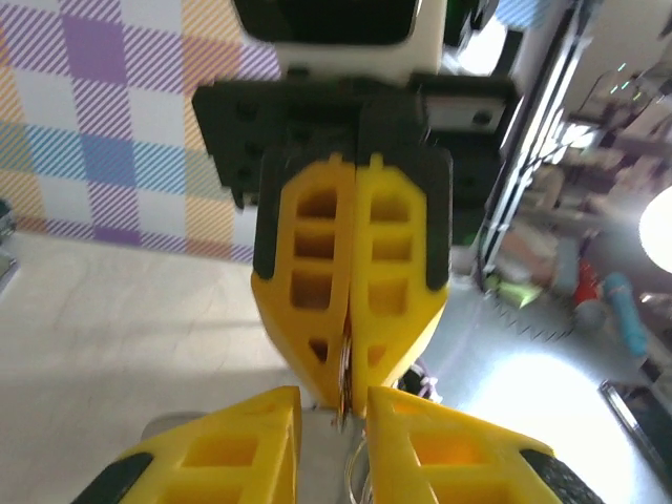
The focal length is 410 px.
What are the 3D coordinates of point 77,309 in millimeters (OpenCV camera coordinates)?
(-350, 77, 566)

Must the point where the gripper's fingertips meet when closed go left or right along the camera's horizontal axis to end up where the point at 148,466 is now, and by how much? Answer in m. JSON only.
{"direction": "left", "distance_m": 0.028}

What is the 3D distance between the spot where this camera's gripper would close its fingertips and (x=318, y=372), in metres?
0.010

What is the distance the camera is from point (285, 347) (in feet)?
0.344

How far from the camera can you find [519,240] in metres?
0.912

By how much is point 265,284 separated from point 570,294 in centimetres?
82.1

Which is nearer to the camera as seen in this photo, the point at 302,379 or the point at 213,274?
the point at 302,379

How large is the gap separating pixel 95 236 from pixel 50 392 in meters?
0.413

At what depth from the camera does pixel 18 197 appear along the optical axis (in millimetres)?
753

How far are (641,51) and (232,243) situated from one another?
408.2cm

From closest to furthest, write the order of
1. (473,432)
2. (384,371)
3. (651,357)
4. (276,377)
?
1. (473,432)
2. (384,371)
3. (276,377)
4. (651,357)

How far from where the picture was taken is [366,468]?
42.7cm

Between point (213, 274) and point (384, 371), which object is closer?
point (384, 371)

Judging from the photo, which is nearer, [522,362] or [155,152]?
[522,362]

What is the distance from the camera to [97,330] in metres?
0.540

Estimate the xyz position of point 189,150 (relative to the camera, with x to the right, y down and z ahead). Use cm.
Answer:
(-24.1, -17.6, 70.5)

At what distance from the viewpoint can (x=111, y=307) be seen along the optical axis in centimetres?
58.1

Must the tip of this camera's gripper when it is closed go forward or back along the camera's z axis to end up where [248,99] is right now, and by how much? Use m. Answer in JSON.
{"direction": "forward", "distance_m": 0.029}

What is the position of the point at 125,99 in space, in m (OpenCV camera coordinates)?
(-0.331, -0.250, 0.662)

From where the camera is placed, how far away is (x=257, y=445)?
0.221ft

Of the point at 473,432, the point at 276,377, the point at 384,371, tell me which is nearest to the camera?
the point at 473,432

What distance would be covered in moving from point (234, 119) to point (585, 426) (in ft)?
1.978

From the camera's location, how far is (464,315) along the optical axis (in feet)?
2.275

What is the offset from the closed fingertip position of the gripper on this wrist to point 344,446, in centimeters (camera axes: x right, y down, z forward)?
(1.5, 17.5, 35.3)

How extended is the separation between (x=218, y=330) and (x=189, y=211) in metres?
0.284

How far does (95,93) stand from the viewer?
0.659m

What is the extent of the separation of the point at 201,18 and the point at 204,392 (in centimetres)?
52.5
